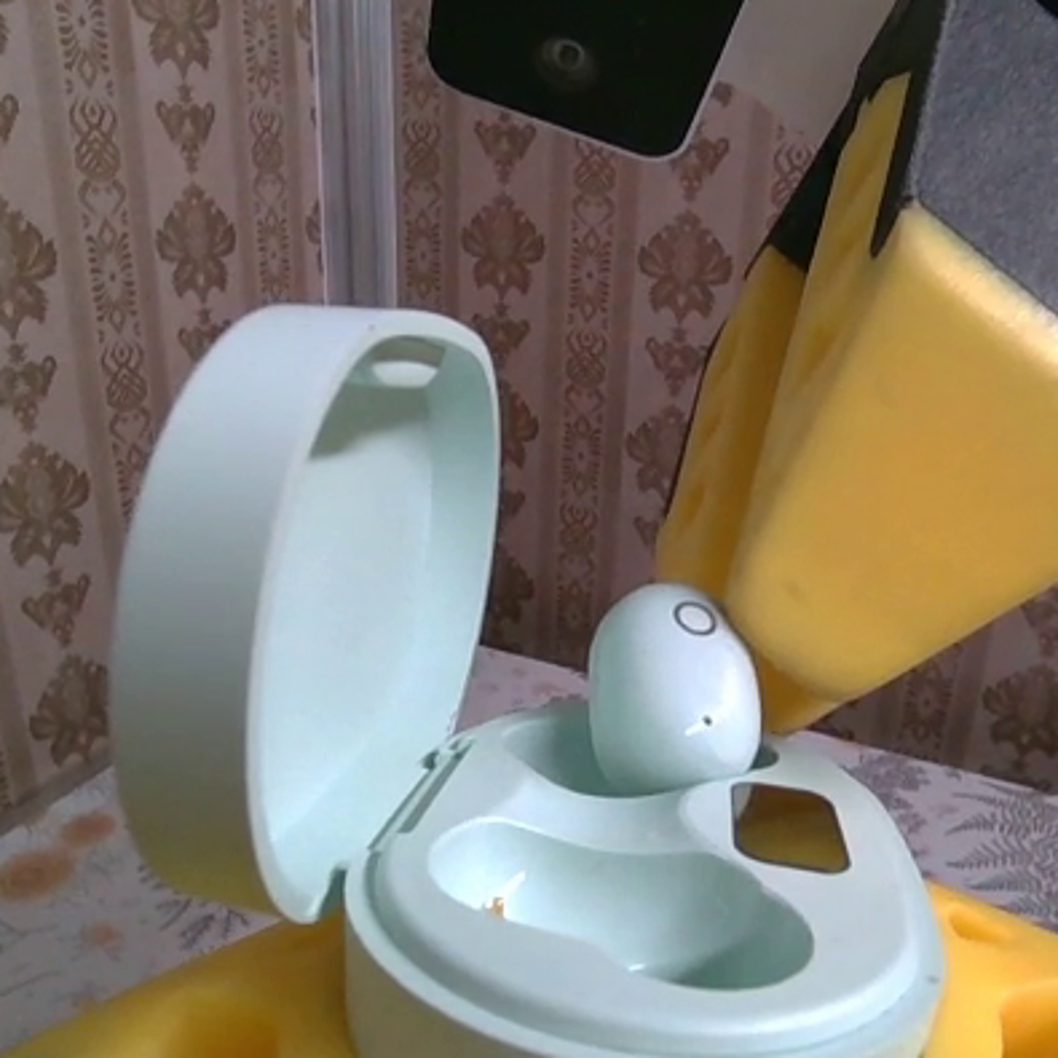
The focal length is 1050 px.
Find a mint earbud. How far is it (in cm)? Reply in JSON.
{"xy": [676, 692], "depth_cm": 8.8}
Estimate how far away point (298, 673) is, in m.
0.080
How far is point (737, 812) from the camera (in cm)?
8.2
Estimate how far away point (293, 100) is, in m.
0.723
